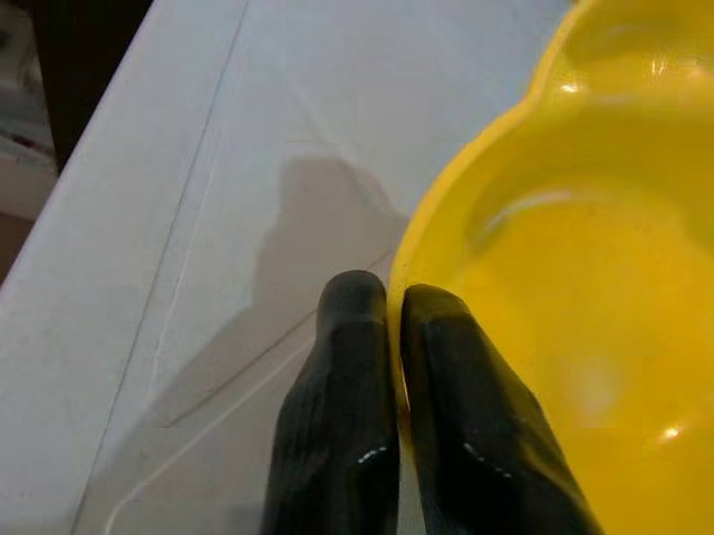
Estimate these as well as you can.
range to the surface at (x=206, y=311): 12.4 centimeters
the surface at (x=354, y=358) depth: 6.7 centimeters
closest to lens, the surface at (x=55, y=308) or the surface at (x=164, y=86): the surface at (x=55, y=308)
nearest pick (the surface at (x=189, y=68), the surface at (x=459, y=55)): the surface at (x=189, y=68)
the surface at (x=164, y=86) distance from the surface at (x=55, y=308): 8.3 centimeters
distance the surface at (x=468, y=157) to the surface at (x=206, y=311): 7.9 centimeters
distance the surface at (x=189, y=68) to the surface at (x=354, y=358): 13.8 centimeters
